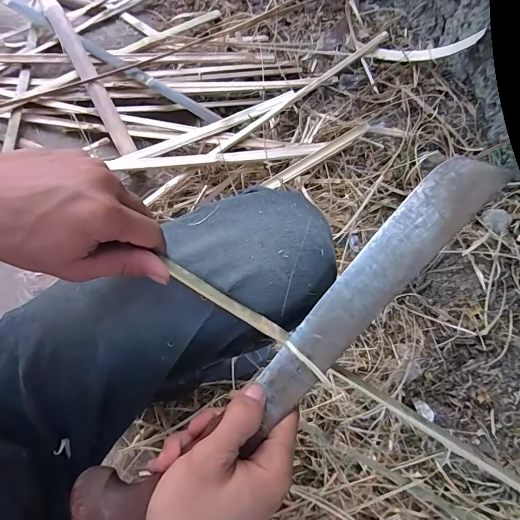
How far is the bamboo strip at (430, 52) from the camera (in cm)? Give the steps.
Endpoints: (369, 56), (485, 33)
True size ≈ 27.3 cm
Apparent size = √((485 − 369)² + (56 − 33)²) = 118 px
Focal length ≈ 360 px
Distance = focal length × true size ÷ apparent size = 360 × 27.3 ÷ 118 = 83.3 cm
